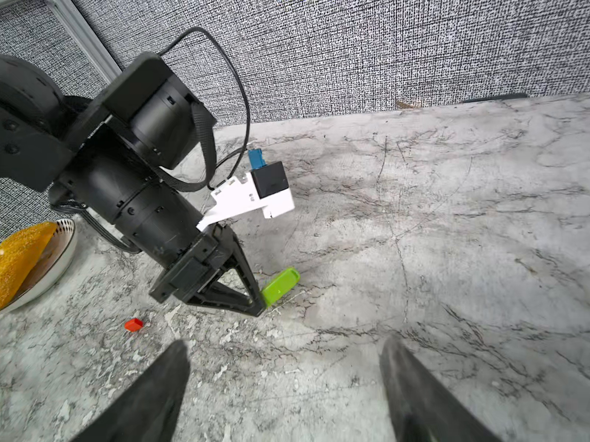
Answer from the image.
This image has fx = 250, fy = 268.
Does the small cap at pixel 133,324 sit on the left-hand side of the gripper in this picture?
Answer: Yes
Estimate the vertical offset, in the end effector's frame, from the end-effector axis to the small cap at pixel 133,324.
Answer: 196 mm down
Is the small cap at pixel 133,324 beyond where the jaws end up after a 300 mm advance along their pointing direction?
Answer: No
